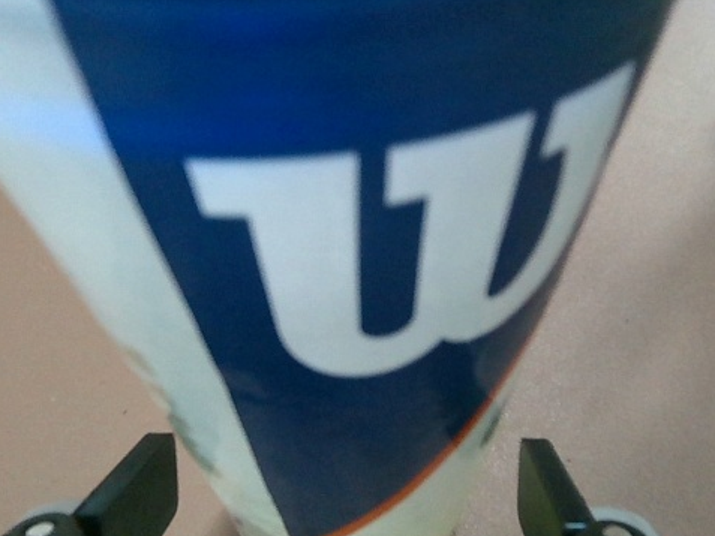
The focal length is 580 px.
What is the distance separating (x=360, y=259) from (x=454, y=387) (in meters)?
0.032

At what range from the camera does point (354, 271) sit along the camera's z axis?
0.064 meters

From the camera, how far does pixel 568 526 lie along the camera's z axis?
11.4 cm

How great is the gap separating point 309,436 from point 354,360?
0.065ft

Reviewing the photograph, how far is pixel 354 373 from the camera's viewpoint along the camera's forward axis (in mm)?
75

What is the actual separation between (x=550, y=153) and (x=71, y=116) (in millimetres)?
50

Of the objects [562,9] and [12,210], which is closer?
[562,9]

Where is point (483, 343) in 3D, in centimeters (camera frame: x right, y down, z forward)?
(1.8, 1.1, 8.1)

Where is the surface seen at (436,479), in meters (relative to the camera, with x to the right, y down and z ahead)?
(0.015, 0.040, 0.110)

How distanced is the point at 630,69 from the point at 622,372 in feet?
0.641

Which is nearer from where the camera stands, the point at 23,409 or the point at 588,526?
the point at 588,526

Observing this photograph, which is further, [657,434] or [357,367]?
[657,434]

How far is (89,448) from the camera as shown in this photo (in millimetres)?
222

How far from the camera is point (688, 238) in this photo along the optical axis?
277 mm

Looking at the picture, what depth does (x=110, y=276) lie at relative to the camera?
6.8cm

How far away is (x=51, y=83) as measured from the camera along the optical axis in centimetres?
5.5

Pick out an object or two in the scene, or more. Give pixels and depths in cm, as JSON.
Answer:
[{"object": "blue-and-white can", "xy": [351, 232], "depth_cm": 6.1}]

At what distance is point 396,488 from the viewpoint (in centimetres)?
10.5
